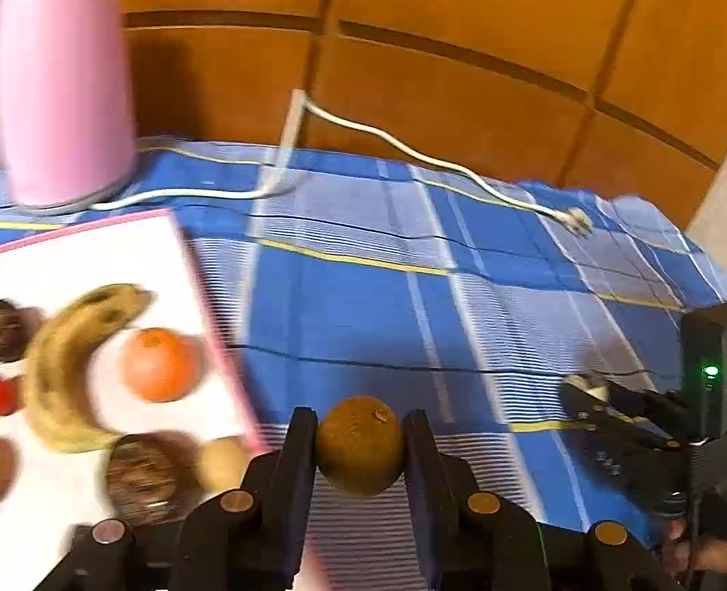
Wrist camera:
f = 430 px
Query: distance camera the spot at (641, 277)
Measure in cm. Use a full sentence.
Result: The estimated depth of the spot at (641, 277) from the camera is 46 centimetres.
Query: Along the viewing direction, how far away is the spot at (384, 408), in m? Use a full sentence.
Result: The distance between the lens and the spot at (384, 408) is 0.11 metres.
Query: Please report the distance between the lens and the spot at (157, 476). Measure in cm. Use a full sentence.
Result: From the lens, the spot at (157, 476) is about 15 centimetres away.
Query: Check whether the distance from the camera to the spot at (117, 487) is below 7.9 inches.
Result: Yes.
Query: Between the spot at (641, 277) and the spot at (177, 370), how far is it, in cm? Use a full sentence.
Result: The vector from the spot at (177, 370) to the spot at (641, 277) has a length of 53 centimetres.
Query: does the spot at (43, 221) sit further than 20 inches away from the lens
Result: No.
